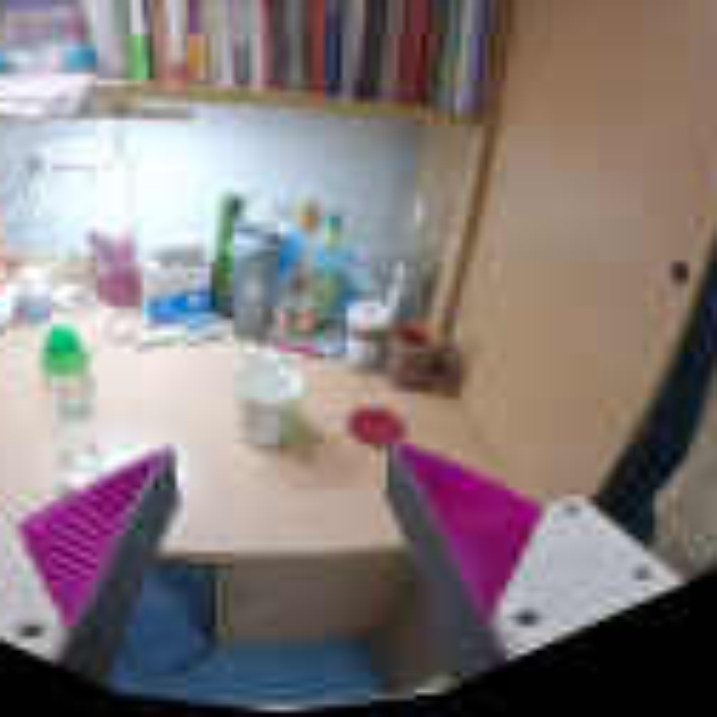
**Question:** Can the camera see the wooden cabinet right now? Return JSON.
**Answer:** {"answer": true}

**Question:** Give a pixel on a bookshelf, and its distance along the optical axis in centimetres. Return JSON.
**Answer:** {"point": [241, 2], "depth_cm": 56.7}

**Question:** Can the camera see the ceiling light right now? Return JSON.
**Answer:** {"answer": false}

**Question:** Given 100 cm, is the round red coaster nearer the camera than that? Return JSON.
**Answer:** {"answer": true}

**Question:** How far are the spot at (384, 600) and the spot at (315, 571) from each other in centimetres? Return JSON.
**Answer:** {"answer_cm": 25.0}

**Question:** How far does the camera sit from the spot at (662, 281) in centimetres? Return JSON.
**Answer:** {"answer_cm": 44.2}

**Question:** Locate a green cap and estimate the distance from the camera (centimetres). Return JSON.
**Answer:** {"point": [65, 355], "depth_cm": 45.9}

